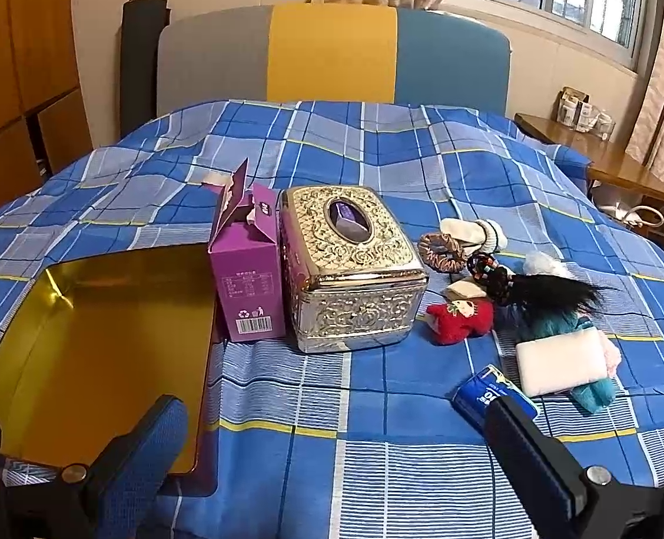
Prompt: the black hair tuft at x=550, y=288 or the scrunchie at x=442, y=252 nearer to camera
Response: The black hair tuft.

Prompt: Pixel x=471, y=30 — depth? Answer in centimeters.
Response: ~90.3 centimeters.

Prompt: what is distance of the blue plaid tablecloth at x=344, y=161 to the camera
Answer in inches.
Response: ~29.6 inches.

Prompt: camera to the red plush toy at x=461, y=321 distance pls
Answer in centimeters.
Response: ~36.1 centimeters.

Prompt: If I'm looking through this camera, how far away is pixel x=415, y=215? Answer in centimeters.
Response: ~58.0 centimeters.

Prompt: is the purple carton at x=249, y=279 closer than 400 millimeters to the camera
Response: Yes.

